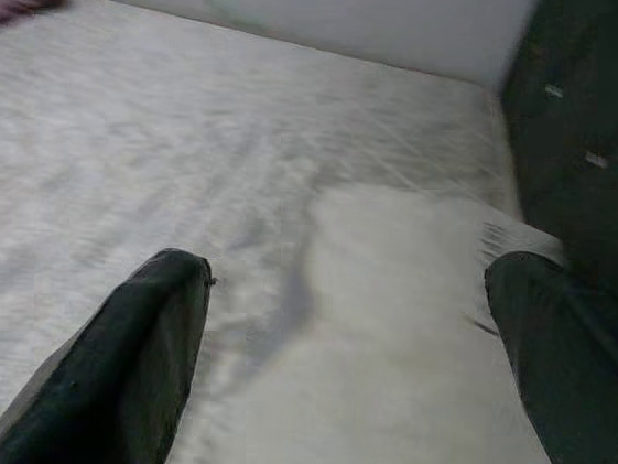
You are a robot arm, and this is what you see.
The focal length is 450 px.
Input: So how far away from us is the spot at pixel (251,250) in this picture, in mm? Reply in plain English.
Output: Looking through the camera, the spot at pixel (251,250) is about 632 mm away.
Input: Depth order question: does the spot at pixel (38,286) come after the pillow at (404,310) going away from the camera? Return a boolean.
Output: true
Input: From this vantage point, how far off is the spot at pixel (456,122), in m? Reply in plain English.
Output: The distance from the camera to the spot at pixel (456,122) is 1.011 m.
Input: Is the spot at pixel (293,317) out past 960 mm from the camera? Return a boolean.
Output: false
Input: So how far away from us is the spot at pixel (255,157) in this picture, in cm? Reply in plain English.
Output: The z-distance from the camera to the spot at pixel (255,157) is 81.2 cm.
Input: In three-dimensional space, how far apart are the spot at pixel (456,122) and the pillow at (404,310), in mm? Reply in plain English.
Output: The real-world distance between the spot at pixel (456,122) and the pillow at (404,310) is approximately 770 mm.
